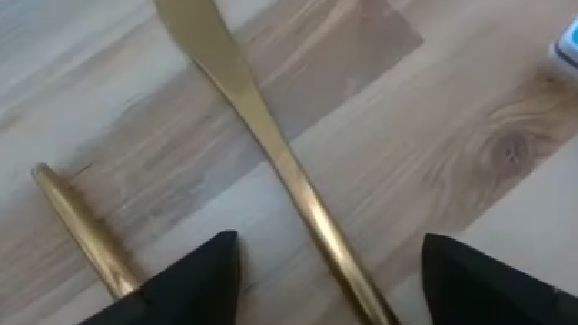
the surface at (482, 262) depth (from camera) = 87mm
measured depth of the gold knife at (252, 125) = 117mm
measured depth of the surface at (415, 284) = 107mm
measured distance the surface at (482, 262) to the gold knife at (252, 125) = 62mm
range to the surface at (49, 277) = 106mm
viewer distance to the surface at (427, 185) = 113mm
